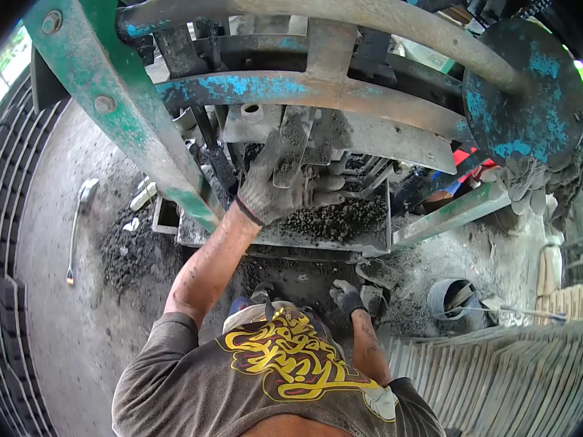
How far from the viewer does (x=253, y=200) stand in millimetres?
353

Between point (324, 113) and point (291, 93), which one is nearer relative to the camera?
point (291, 93)

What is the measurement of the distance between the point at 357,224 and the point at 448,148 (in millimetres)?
464

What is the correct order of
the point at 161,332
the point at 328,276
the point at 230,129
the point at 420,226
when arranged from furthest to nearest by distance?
the point at 328,276 > the point at 420,226 > the point at 230,129 > the point at 161,332

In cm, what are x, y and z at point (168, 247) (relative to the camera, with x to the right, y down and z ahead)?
(-83.5, 18.5, 135.6)

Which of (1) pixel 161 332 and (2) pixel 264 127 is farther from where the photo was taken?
(2) pixel 264 127

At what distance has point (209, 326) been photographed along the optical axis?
125.2 cm

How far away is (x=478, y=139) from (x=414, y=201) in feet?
2.472

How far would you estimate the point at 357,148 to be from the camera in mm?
368

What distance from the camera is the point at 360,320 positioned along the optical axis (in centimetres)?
54.5

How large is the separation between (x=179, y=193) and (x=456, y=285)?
1558mm

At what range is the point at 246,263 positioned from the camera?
4.519ft

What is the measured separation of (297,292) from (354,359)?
89.5 cm

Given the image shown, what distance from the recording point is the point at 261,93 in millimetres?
330

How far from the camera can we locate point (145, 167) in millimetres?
304

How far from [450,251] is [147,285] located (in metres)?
2.260

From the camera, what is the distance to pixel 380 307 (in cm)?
127.2

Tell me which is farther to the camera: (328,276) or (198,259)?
(328,276)

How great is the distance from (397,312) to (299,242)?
0.982 metres

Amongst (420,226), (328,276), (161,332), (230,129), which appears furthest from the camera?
(328,276)

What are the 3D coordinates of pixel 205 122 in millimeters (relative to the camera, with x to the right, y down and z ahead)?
(-211, -239, 490)

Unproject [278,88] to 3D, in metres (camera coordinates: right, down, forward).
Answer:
(-0.021, -0.210, 0.319)

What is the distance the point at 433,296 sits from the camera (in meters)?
1.180
